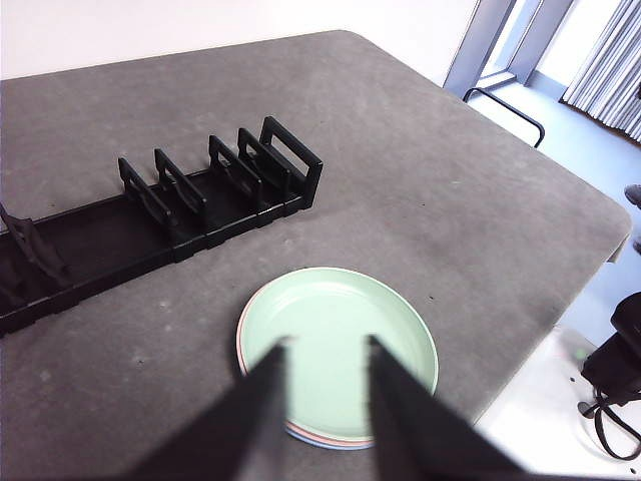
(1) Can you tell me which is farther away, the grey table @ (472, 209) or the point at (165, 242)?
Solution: the grey table @ (472, 209)
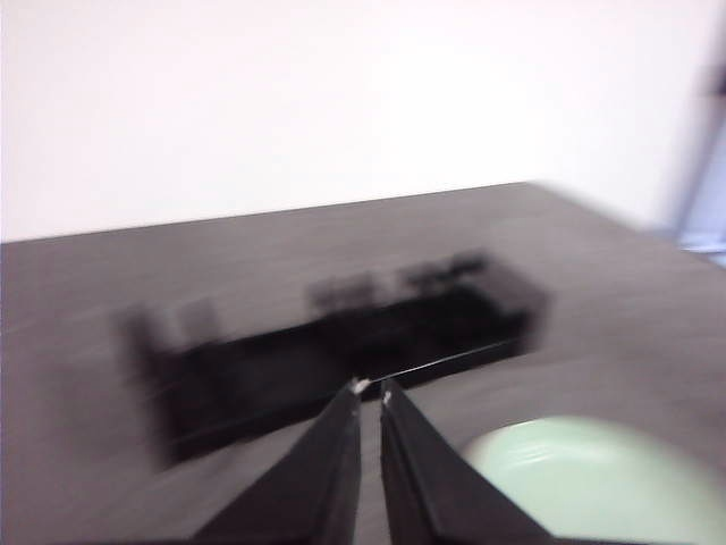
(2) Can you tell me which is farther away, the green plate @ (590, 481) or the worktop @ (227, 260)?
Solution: the worktop
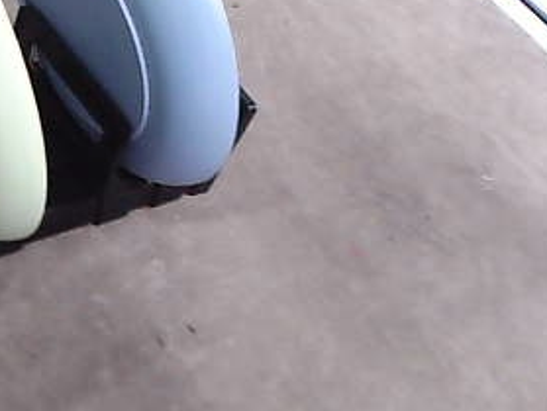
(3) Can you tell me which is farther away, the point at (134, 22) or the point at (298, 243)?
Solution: the point at (298, 243)
